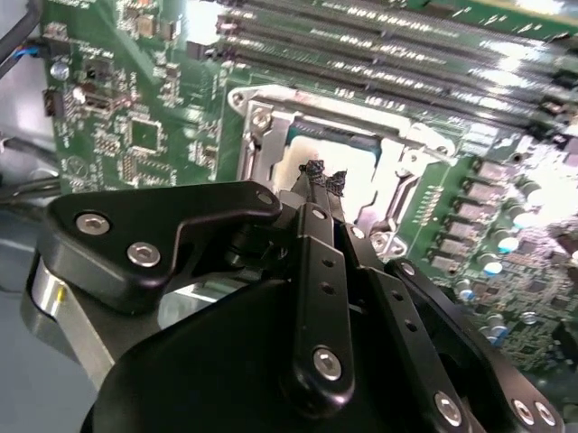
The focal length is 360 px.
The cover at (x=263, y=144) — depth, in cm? About 16.4 centimetres.
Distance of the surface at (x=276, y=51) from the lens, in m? It's roughly 0.148 metres from the lens.
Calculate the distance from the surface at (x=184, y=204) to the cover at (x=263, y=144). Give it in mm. ~79 millimetres
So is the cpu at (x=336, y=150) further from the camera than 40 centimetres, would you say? Nope.
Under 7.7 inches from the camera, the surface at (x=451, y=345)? Yep.
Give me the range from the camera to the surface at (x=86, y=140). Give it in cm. Depth: 18.6 centimetres.
